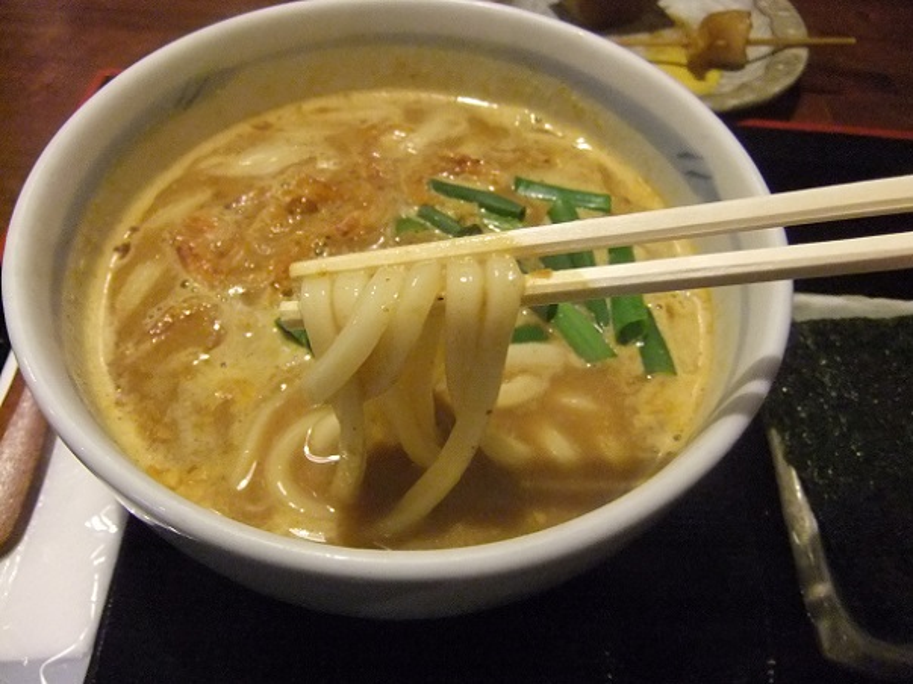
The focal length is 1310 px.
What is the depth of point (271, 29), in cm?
33.6
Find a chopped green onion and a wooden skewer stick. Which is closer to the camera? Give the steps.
Chopped green onion: at (479, 198), depth ~ 34.4 cm
Wooden skewer stick: at (748, 43), depth ~ 46.7 cm
Compare the depths: 34.4 < 46.7
Closer: chopped green onion
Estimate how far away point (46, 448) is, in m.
0.32
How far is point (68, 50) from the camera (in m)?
0.47
